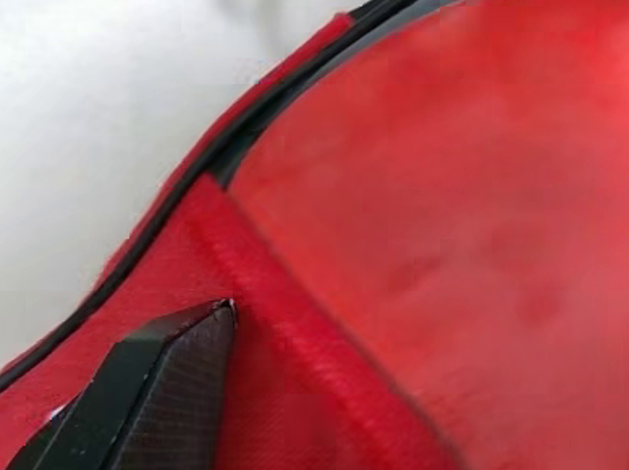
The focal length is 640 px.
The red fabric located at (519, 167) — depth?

110 mm

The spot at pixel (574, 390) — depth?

97 mm

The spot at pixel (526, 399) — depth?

97 mm

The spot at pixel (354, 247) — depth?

109 mm

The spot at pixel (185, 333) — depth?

83 mm

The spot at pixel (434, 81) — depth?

125 mm

